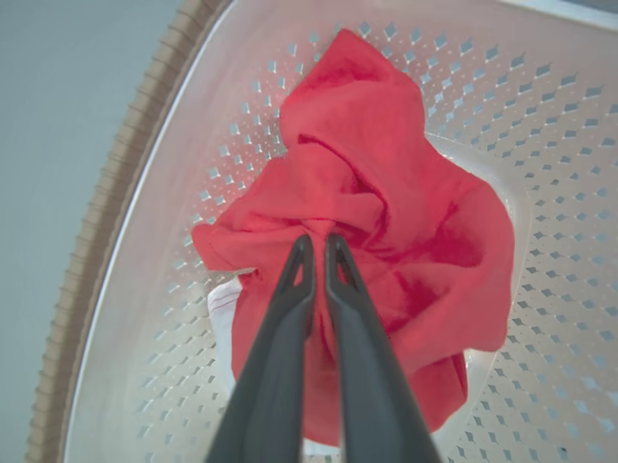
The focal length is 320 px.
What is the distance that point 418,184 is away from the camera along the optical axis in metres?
0.125

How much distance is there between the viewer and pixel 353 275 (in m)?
0.083

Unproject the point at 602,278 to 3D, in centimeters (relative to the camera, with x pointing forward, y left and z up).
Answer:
(13.8, -14.0, -2.3)

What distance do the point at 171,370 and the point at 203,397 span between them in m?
0.030

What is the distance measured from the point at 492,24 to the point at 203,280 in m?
0.211

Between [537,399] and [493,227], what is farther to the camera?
[537,399]

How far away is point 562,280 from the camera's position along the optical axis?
0.161 meters

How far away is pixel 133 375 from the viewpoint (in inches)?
6.90

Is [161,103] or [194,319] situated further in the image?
[194,319]

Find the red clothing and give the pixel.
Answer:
[393, 212]

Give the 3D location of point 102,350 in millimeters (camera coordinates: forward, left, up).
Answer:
(154, 97, -56)

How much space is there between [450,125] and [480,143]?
23 millimetres

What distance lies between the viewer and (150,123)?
0.131 m

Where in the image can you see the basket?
(561, 193)

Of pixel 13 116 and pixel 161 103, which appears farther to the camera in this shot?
pixel 13 116

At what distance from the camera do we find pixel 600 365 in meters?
0.130

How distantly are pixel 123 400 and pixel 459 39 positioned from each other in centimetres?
24.6

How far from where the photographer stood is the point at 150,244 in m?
0.160

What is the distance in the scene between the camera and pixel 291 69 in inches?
6.59
